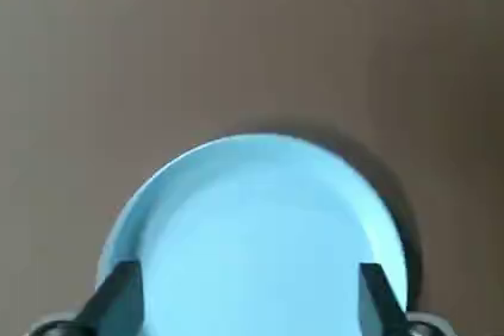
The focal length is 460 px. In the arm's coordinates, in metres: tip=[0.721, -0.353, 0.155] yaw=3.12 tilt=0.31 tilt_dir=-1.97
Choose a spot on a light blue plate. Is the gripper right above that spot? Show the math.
Light blue plate: at (265, 254)
Where the gripper would land: (239, 236)
Offset right in the image ≈ 0.016 m
Offset up in the image ≈ -0.012 m
Image right, in the arm's axes = (cos(yaw), sin(yaw)) = (cos(3.12), sin(3.12)) = (-1.000, 0.022)
Image up, in the arm's axes = (-sin(yaw), cos(yaw)) = (-0.022, -1.000)
Move = offset right * image right + offset up * image up = 0.016 * (-1.000, 0.022) + (-0.012) * (-0.022, -1.000) = (-0.016, 0.012) m
Goal = tip + move = (0.721, -0.353) + (-0.016, 0.012) = (0.705, -0.341) m
Length of the move = sqrt((-0.016)^2 + 0.012^2) = 0.02000 m
Lined up (within 0.02 m)? 0.02000 >= 0.02, so no
